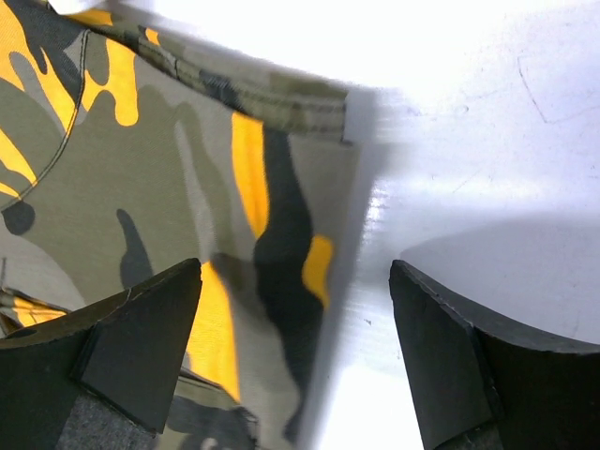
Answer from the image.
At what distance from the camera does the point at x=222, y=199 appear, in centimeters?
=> Depth: 15.3 centimeters.
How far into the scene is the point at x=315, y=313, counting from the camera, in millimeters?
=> The depth is 165 millimeters.
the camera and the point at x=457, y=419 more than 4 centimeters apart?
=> yes
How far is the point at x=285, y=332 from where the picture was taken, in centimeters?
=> Roughly 16.9 centimeters.
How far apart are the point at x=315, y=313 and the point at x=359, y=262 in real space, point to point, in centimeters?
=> Somewhere around 3.2 centimeters.
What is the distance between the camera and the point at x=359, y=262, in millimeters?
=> Its depth is about 155 millimeters.
